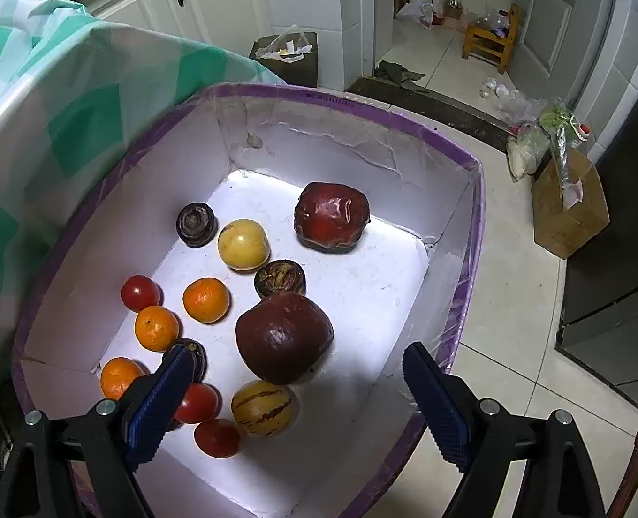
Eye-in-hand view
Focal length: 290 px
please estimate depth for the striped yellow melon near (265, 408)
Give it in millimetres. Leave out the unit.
171
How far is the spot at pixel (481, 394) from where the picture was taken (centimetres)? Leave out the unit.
58.6
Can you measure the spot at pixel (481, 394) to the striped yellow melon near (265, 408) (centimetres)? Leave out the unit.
65.7
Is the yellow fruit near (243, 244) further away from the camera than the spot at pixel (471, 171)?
yes
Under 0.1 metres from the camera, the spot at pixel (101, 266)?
no
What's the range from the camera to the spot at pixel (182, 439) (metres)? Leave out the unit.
0.191
